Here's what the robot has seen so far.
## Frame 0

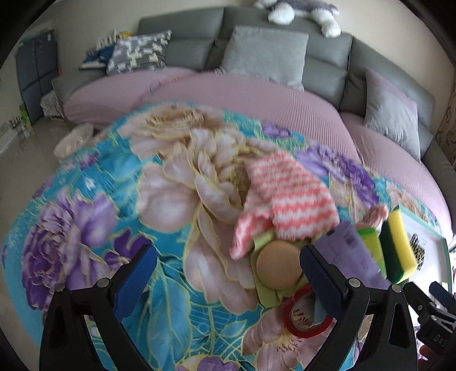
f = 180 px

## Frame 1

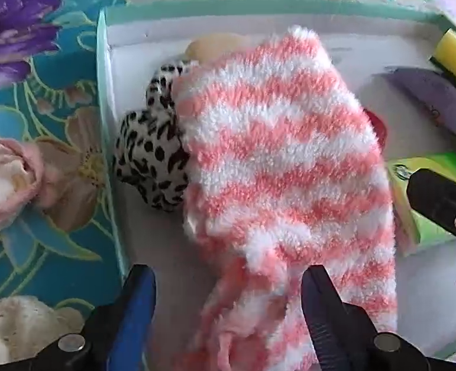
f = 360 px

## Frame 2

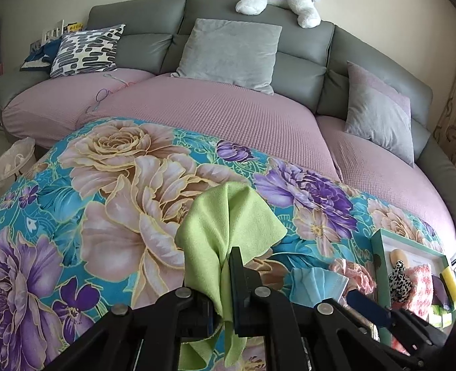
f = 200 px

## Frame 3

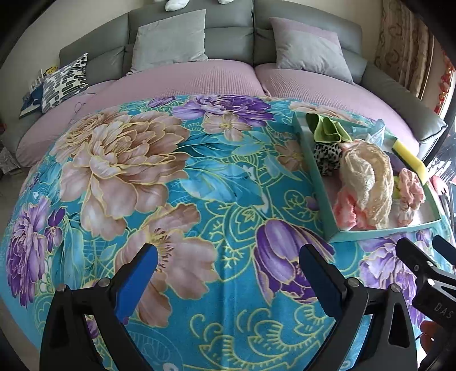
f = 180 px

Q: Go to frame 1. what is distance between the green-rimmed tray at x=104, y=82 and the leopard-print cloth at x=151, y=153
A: The segment joining the green-rimmed tray at x=104, y=82 and the leopard-print cloth at x=151, y=153 has a length of 64 millimetres.
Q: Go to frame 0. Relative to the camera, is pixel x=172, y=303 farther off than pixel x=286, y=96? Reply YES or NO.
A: NO
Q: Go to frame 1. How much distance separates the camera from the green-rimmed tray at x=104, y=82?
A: The distance between the lens and the green-rimmed tray at x=104, y=82 is 164 millimetres.
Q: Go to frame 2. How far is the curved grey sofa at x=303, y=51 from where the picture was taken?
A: The z-distance from the camera to the curved grey sofa at x=303, y=51 is 785 millimetres.
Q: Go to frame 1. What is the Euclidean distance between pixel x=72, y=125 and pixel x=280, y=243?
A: As the crow flies, pixel x=72, y=125 to pixel x=280, y=243 is 130 millimetres.
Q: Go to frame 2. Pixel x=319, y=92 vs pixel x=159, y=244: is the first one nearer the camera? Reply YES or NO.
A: NO
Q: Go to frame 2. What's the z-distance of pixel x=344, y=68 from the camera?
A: Along the camera's viewing axis, pixel x=344, y=68 is 773 millimetres out.
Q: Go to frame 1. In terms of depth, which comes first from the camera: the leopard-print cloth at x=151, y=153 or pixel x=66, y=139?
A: Out of the leopard-print cloth at x=151, y=153 and pixel x=66, y=139, closest to the camera is the leopard-print cloth at x=151, y=153.
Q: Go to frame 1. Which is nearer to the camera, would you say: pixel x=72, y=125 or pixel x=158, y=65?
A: Looking at pixel x=72, y=125 and pixel x=158, y=65, the camera sits closer to pixel x=72, y=125.
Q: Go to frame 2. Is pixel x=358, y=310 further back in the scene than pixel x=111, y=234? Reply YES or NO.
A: NO
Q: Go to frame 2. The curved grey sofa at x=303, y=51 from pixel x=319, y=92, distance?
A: The estimated distance from pixel x=319, y=92 to the curved grey sofa at x=303, y=51 is 224 millimetres.
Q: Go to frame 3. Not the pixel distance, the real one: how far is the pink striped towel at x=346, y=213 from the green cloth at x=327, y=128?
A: A string stretched from the pink striped towel at x=346, y=213 to the green cloth at x=327, y=128 would measure 124 millimetres.
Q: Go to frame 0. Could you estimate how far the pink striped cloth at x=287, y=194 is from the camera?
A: In camera coordinates, the pink striped cloth at x=287, y=194 has a depth of 185 millimetres.
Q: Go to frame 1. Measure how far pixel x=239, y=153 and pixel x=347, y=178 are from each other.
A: As the crow flies, pixel x=239, y=153 to pixel x=347, y=178 is 47 millimetres.
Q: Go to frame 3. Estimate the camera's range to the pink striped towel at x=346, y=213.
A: Seen from the camera, the pink striped towel at x=346, y=213 lies at a depth of 148 millimetres.
